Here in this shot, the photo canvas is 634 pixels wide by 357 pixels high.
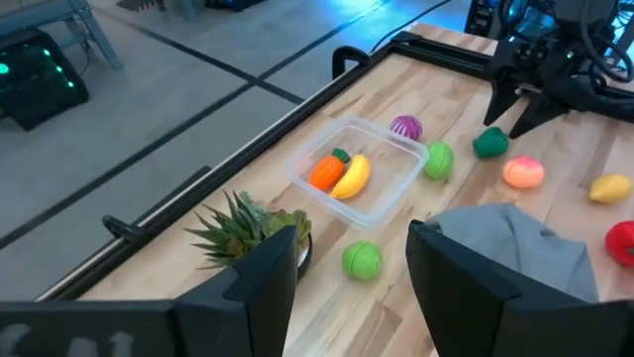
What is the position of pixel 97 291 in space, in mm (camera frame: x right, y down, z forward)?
(-309, 152, 441)

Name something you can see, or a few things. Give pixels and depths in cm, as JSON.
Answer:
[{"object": "orange carrot", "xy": [325, 170], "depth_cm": 51.1}, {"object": "yellow banana", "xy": [353, 178], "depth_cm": 50.2}]

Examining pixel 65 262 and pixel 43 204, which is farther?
pixel 43 204

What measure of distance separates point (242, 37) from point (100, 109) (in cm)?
129.9

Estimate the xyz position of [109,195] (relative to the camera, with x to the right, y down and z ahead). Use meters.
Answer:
(-1.120, 0.075, 1.691)

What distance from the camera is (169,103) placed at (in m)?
2.23

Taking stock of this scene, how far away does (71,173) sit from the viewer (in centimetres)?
182.9

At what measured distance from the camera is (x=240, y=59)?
256.8 cm

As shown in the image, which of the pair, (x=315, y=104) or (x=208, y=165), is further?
(x=208, y=165)

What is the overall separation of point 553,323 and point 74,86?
286.9cm

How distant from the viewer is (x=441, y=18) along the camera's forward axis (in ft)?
9.23

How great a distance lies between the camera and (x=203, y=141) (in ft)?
6.36

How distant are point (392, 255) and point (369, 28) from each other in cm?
278.3

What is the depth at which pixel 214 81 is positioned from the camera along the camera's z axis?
237.7cm

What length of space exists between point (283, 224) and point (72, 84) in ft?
8.40

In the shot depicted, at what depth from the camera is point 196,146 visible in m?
1.91

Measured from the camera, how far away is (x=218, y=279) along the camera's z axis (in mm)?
68

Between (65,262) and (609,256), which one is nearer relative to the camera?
(609,256)
